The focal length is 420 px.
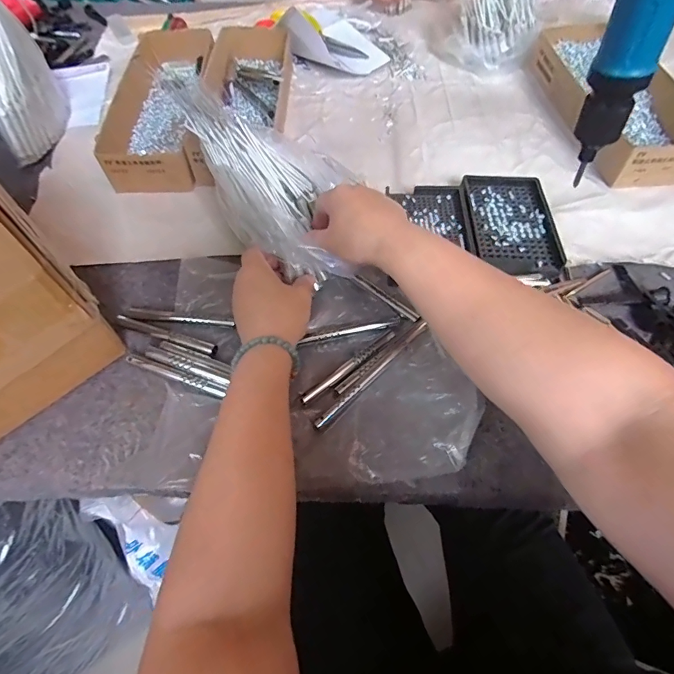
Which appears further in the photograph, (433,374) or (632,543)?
(433,374)

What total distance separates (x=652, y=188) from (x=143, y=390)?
24.10 inches

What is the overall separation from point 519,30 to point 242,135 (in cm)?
50.8

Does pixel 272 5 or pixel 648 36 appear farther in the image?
pixel 272 5

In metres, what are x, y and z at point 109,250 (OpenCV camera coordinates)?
(-0.259, -0.099, 0.477)

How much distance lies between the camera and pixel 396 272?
0.317 m

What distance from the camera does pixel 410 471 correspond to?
0.337 m

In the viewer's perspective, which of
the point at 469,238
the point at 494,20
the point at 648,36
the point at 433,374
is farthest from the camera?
the point at 494,20

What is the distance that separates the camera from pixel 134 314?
0.428 m

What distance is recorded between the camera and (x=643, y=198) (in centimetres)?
49.1

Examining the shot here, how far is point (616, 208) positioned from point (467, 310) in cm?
34.5

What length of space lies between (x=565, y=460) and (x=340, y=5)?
885mm

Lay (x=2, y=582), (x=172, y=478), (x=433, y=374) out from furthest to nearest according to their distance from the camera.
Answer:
1. (x=2, y=582)
2. (x=433, y=374)
3. (x=172, y=478)

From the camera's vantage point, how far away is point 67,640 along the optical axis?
0.626 meters

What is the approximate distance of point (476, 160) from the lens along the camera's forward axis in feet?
1.799

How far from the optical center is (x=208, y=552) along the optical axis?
9.86 inches

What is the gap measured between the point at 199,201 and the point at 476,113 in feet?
1.365

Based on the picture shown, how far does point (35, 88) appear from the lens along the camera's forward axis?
54.3 centimetres

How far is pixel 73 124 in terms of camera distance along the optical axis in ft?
2.020

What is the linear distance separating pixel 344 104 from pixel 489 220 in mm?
312

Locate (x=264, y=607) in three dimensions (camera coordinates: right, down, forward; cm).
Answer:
(-4.4, 16.5, 25.5)

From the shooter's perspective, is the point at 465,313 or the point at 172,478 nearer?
the point at 465,313

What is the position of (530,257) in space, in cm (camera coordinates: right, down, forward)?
(20.3, -8.4, 44.0)
